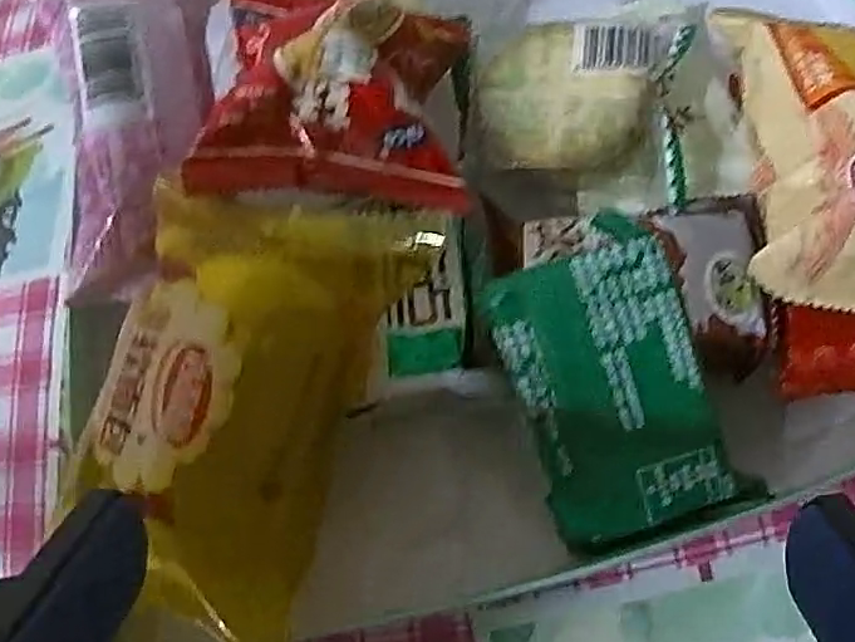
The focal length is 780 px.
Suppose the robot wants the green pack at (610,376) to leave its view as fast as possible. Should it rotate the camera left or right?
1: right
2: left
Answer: 2
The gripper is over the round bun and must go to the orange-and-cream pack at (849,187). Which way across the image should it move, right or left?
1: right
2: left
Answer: 1
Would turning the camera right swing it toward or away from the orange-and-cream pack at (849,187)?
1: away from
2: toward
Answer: 2
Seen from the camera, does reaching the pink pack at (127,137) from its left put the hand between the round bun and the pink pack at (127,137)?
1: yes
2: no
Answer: 2
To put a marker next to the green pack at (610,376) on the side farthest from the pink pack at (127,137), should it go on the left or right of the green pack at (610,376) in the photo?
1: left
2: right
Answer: 2
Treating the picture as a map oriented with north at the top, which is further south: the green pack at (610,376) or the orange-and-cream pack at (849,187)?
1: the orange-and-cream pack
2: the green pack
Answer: 2
